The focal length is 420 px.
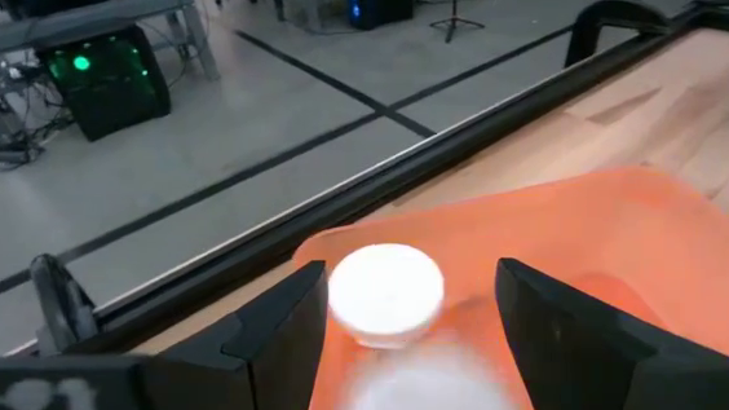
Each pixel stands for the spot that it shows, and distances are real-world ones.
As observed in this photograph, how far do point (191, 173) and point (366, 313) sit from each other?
2076mm

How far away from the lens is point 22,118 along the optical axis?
2590mm

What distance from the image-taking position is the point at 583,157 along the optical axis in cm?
32.6

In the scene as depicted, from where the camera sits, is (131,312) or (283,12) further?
(283,12)

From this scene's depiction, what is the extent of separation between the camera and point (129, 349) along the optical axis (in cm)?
23.7

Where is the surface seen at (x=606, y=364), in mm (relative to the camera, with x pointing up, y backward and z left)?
(-24, -60, -36)

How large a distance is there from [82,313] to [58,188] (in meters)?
2.328

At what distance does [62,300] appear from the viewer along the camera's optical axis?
8.55 inches

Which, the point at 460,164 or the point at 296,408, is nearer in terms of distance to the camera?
the point at 296,408

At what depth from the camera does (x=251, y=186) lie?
1903mm

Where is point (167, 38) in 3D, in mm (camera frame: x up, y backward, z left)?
(1204, -3048, 1420)

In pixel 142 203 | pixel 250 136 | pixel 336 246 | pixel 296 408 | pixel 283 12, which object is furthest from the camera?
pixel 283 12

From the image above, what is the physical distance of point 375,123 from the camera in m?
2.197

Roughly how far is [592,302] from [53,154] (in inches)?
114.97

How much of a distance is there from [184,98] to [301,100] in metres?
0.818

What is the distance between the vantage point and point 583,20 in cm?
50.1

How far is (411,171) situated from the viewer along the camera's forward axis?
0.319 m

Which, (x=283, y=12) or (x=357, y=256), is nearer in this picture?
(x=357, y=256)

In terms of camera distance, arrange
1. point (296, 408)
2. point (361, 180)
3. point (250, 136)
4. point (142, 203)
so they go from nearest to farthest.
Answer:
point (296, 408), point (361, 180), point (142, 203), point (250, 136)

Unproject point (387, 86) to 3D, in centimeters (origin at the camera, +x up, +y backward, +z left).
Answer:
(71.9, -252.8, -13.9)

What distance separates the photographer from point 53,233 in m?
1.829

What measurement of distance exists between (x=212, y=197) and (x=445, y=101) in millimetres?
1312

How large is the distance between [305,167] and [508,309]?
1.907m
